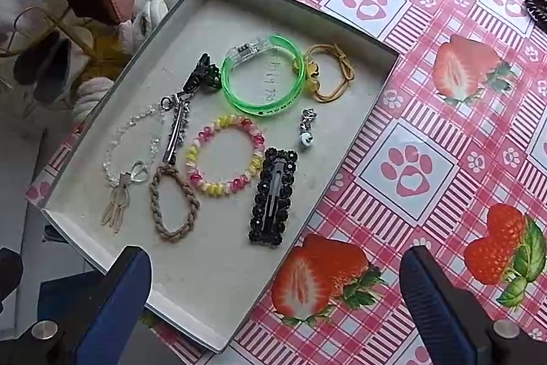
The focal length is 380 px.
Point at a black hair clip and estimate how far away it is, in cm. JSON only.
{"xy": [273, 196], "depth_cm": 31.3}
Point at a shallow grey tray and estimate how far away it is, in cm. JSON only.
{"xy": [216, 298], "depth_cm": 30.3}
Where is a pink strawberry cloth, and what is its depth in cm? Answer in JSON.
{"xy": [499, 163], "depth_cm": 31.1}
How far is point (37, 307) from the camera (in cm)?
84.1
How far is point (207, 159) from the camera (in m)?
0.331
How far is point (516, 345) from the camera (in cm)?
6.6
